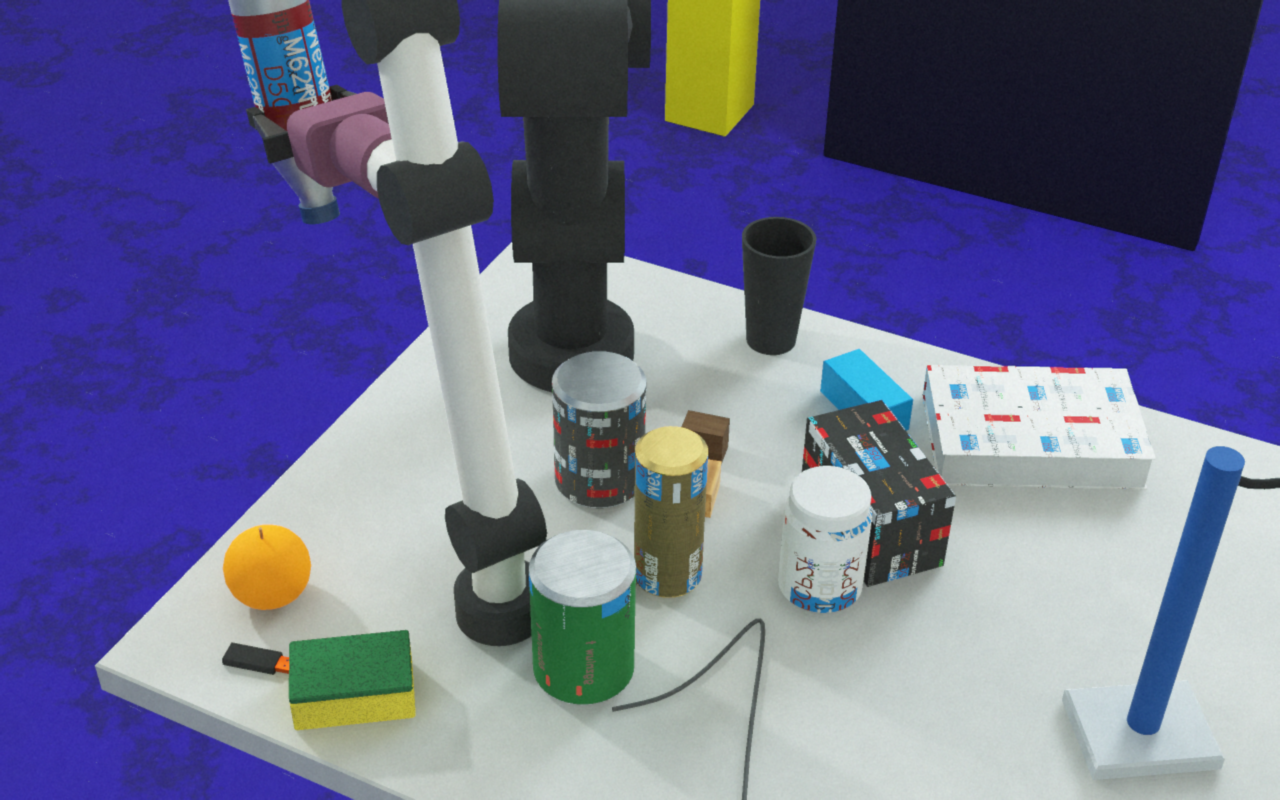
### Compute the depth of the sponge at (351, 680) in camera coordinates.
A) 1.18 m
B) 1.89 m
C) 3.04 m
D) 4.88 m
A

### I'd like the distance from the camera to the USB stick at (255, 659).
A) 4.29 m
B) 1.23 m
C) 2.30 m
D) 8.02 m
B

### Can you tell how far the jar at (825, 539) is from the camera?
A) 2.93 m
B) 1.89 m
C) 1.23 m
C

### How far does the camera sit from the spot at pixel (245, 219)?
A) 3.02 m
B) 0.67 m
C) 0.32 m
D) 1.43 m
A

### camera to the spot at pixel (475, 168) distance pls
A) 1.04 m
B) 0.50 m
A

### Give me the range from the camera to the block at (710, 432).
A) 1.39 m
B) 0.80 m
C) 0.45 m
A

